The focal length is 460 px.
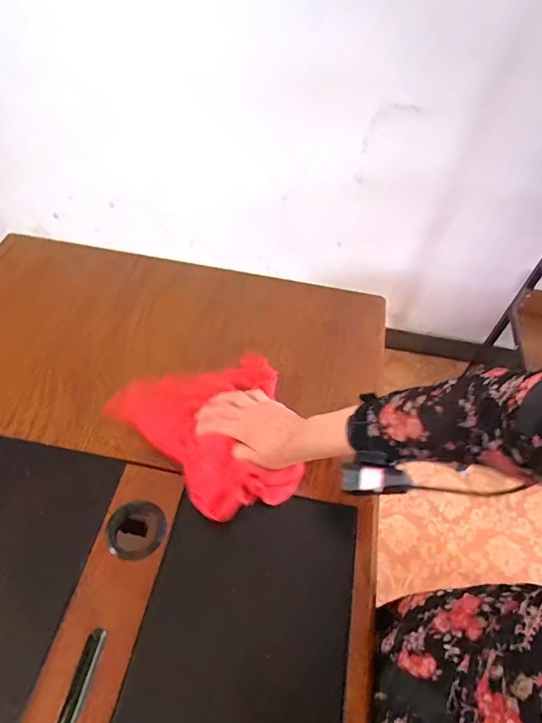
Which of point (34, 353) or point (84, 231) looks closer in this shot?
point (34, 353)

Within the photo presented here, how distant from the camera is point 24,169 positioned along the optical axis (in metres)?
1.554

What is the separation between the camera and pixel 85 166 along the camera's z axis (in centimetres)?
150.6

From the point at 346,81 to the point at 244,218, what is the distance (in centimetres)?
73.9

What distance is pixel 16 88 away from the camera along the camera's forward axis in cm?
138.6

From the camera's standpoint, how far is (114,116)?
1.397 m

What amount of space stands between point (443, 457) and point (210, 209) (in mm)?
1432

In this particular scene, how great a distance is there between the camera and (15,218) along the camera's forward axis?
1729 mm

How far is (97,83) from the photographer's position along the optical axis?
133.2 cm

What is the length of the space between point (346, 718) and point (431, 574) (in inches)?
37.57

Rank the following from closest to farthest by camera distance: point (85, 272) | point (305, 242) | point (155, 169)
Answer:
point (85, 272), point (155, 169), point (305, 242)

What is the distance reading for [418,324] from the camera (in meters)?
1.738

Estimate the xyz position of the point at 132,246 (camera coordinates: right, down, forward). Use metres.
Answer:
(-0.512, -0.424, 1.714)

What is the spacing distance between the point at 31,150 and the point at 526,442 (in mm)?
1663

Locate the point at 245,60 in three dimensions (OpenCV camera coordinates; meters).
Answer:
(-0.061, -0.718, 1.102)

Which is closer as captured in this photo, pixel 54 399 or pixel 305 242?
pixel 54 399

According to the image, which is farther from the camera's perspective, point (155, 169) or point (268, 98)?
point (155, 169)

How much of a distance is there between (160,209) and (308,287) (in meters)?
1.032

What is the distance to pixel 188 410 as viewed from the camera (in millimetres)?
612

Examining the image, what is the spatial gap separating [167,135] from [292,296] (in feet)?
2.988

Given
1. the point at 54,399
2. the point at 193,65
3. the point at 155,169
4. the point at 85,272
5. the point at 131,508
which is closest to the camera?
the point at 131,508

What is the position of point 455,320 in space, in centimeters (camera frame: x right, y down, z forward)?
(66.8, -15.0, 167.8)

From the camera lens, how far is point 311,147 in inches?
53.50
